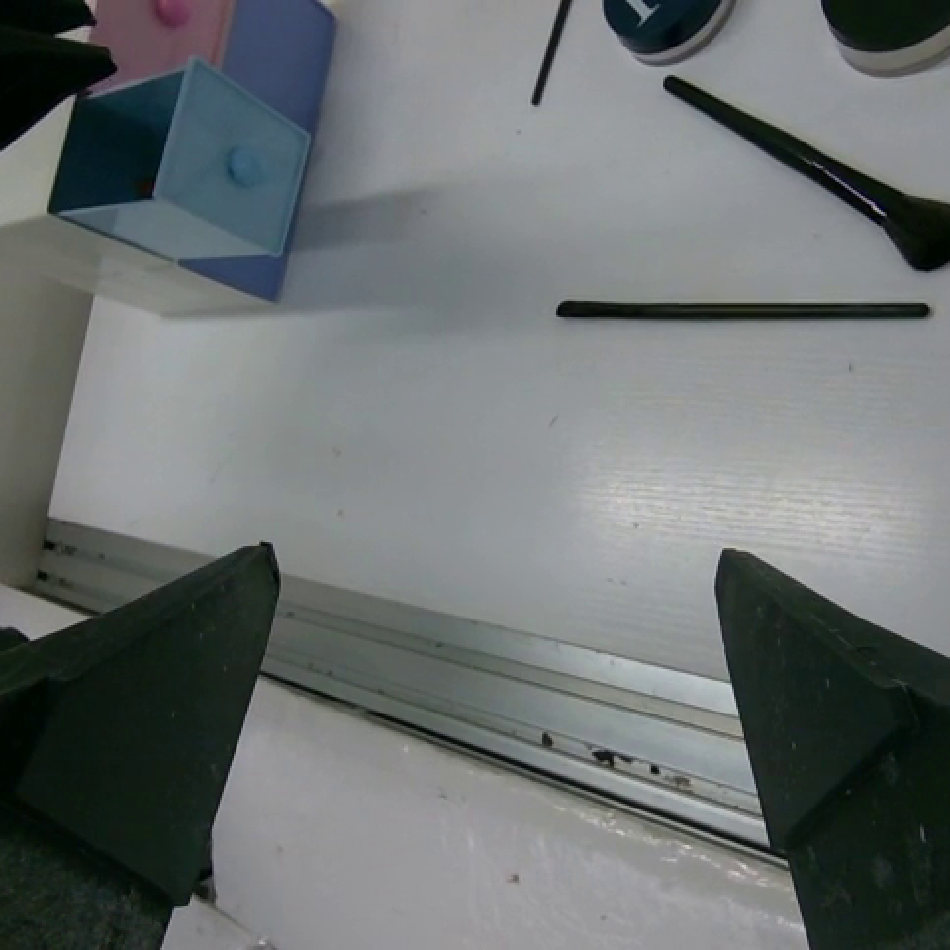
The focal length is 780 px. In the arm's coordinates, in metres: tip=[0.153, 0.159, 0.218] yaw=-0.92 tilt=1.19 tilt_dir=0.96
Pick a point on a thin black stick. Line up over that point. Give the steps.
Thin black stick: at (537, 97)
Spot straight below the gripper: (819, 604)
Error right in the picture ≈ -0.135 m
Error up in the picture ≈ 0.288 m
Picture right, in the arm's axes = (cos(yaw), sin(yaw)) = (cos(-0.92), sin(-0.92)) = (0.606, -0.796)
Picture up, in the arm's axes = (-sin(yaw), cos(yaw)) = (0.796, 0.606)
Move = error right × picture right + error up × picture up = -0.135 × (0.606, -0.796) + 0.288 × (0.796, 0.606) = (0.147, 0.282) m
New position = tip + move = (0.153, 0.159) + (0.147, 0.282) = (0.300, 0.441) m
Length of the move = √(0.147² + 0.282²) = 0.318 m
Lined up before moving (within 0.02 m)? 0.318 ≥ 0.02, so no
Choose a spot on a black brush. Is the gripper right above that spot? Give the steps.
Black brush: at (929, 232)
Spot straight below the gripper: (819, 604)
Error right in the picture ≈ 0.054 m
Error up in the picture ≈ 0.142 m
Picture right, in the arm's axes = (cos(yaw), sin(yaw)) = (cos(-0.92), sin(-0.92)) = (0.606, -0.796)
Picture up, in the arm's axes = (-sin(yaw), cos(yaw)) = (0.796, 0.606)
Move = error right × picture right + error up × picture up = 0.054 × (0.606, -0.796) + 0.142 × (0.796, 0.606) = (0.146, 0.043) m
New position = tip + move = (0.153, 0.159) + (0.146, 0.043) = (0.299, 0.202) m
Length of the move = √(0.146² + 0.043²) = 0.152 m
Lined up (within 0.02 m)? 0.152 ≥ 0.02, so no
